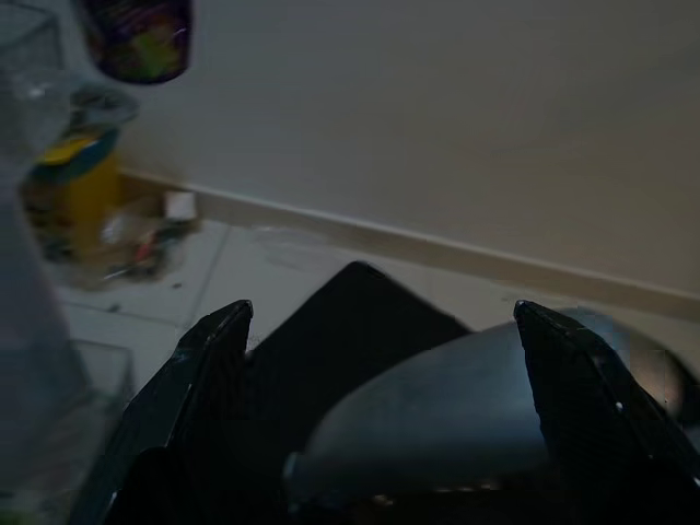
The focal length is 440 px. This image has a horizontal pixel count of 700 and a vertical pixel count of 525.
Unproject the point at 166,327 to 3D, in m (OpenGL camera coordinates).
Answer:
(-0.382, -0.131, -0.920)

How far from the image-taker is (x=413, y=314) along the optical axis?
1098 mm

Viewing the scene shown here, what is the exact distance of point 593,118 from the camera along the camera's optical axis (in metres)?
0.946

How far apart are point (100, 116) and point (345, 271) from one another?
64.2 centimetres

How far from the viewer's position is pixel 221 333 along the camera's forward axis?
92 millimetres

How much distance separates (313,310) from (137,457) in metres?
0.982

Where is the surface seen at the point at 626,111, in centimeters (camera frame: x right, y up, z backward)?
(59.3, 33.0, -92.8)

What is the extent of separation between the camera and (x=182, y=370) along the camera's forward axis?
7.9cm

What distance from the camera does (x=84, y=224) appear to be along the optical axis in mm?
911

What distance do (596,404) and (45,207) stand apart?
1.038m

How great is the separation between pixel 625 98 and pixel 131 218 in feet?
3.571

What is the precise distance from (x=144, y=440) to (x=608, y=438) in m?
0.075

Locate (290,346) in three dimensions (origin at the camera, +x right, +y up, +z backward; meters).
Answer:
(-0.128, -0.177, -0.963)

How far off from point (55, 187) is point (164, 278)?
0.279 meters

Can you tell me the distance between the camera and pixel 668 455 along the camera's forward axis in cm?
6.5

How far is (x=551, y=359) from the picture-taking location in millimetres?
95

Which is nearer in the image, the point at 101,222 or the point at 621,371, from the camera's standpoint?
the point at 621,371

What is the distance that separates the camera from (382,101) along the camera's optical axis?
952 mm

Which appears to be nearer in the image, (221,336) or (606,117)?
(221,336)

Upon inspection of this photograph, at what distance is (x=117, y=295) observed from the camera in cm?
93.8
